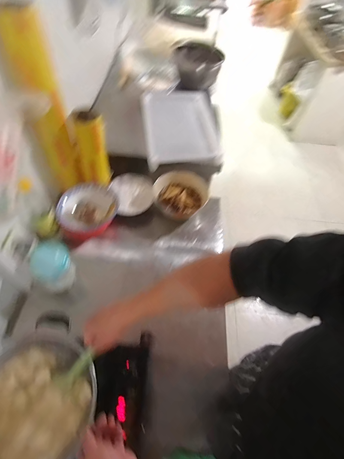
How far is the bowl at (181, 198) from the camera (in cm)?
95.9
